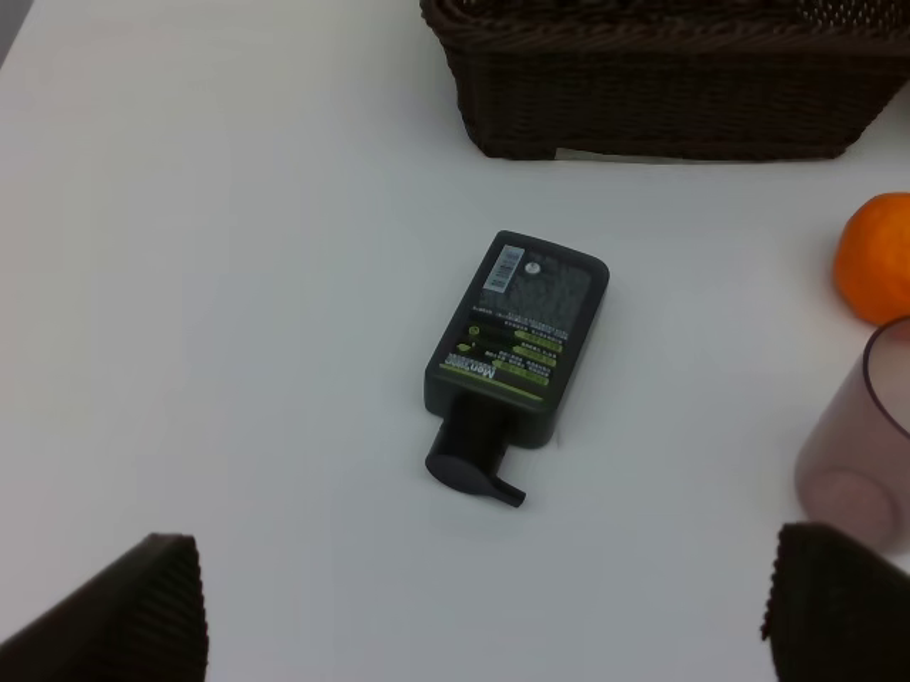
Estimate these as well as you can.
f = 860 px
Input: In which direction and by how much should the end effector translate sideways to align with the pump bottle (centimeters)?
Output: 2.6 centimetres to the right
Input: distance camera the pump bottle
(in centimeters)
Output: 41.5 centimetres
